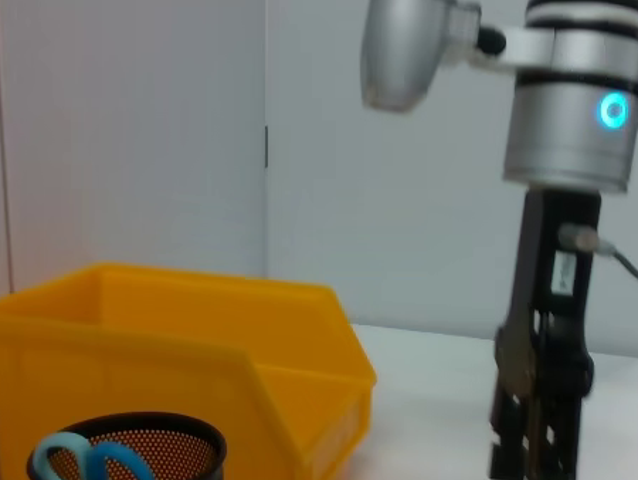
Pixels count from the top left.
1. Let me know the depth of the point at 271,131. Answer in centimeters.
approx. 92 centimeters
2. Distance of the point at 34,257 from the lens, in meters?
approx. 0.57 meters
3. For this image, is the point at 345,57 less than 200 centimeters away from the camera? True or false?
true
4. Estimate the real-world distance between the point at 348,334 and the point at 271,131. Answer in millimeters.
approx. 386 millimeters
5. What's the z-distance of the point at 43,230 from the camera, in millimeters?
approx. 580 millimeters
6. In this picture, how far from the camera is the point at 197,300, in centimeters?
approx. 61 centimeters
